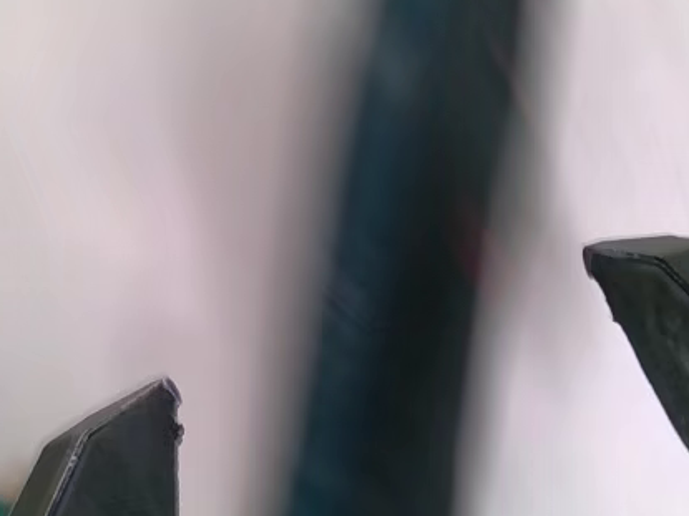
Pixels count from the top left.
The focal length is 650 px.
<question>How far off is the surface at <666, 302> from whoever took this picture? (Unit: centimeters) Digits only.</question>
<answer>8</answer>
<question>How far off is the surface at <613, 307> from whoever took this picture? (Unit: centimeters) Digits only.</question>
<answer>10</answer>
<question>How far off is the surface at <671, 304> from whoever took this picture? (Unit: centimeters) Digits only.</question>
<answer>8</answer>
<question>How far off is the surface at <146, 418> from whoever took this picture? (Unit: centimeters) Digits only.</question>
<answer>10</answer>
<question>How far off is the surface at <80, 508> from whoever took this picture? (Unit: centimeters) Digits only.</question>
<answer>7</answer>
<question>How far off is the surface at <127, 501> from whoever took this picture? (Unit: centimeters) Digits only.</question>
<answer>8</answer>
